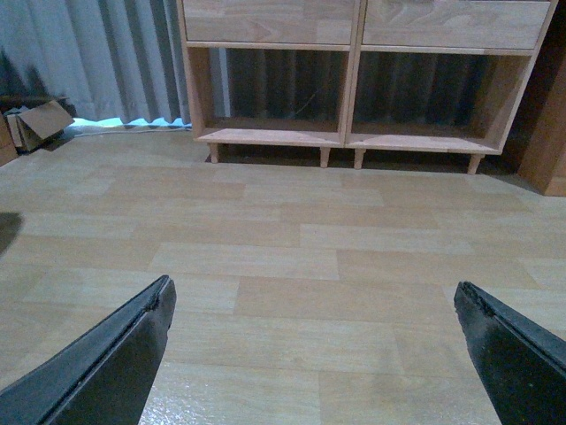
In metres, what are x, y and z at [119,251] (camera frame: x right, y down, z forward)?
(-0.428, 0.091, 0.924)

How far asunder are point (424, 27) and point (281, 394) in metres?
1.140

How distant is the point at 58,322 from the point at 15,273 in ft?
0.776

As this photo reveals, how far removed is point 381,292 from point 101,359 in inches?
32.19

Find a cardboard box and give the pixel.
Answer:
[35, 124]

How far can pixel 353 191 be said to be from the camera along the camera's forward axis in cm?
124.4

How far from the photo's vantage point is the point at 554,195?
4.144 feet

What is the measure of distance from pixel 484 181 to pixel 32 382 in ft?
5.011

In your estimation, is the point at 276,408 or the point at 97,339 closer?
the point at 97,339

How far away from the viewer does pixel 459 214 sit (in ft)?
3.703

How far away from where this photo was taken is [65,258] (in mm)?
897

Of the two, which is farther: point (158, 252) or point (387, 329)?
point (158, 252)

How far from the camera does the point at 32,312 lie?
0.748 m

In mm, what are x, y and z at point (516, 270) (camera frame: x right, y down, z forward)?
(602, 137, 899)

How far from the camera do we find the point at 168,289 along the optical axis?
9.6cm

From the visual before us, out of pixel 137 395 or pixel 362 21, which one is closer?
pixel 137 395

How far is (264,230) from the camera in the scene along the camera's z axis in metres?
1.024

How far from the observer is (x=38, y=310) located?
2.469ft
